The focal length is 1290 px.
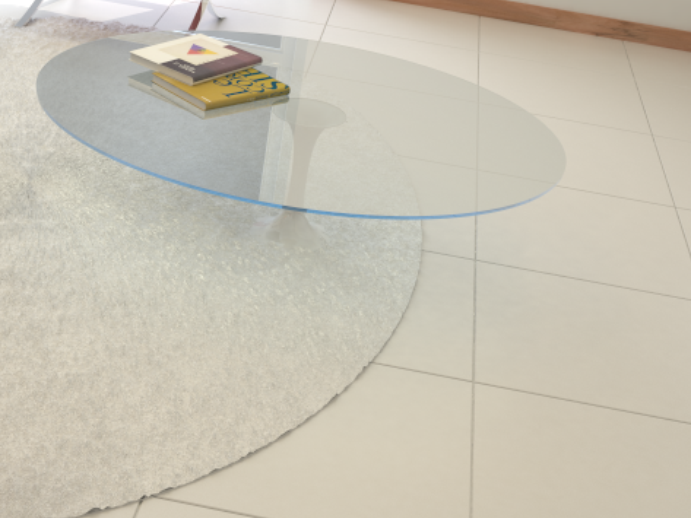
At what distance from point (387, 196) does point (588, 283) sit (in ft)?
3.04

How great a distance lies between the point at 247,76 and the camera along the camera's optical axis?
12.6 feet

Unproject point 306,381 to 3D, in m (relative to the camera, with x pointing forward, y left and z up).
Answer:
(3.21, 0.10, -0.30)

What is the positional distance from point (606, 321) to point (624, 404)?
0.43 m

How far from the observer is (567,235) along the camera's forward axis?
4228 mm

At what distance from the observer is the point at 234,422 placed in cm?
300

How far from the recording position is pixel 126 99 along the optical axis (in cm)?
360

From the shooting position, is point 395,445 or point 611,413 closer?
point 395,445

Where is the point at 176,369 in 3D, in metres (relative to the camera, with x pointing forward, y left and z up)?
(3.16, 0.42, -0.27)

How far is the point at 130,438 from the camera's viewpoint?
9.47 feet

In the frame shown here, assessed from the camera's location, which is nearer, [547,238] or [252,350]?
[252,350]

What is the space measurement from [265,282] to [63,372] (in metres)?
0.73

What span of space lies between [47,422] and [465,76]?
3.08m

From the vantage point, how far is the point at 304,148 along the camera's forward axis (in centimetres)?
349

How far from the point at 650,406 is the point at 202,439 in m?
1.20

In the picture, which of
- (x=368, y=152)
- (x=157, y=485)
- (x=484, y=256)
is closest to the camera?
(x=157, y=485)

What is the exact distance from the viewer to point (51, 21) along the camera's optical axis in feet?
17.4

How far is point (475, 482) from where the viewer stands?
2966mm

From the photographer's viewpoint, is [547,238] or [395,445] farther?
[547,238]

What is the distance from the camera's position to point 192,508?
2.72m

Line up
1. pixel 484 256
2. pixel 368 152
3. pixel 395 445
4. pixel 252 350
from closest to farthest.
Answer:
pixel 395 445, pixel 252 350, pixel 368 152, pixel 484 256

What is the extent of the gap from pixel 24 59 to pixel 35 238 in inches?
58.6

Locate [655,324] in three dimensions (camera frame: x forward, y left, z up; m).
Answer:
(3.78, -0.89, -0.19)
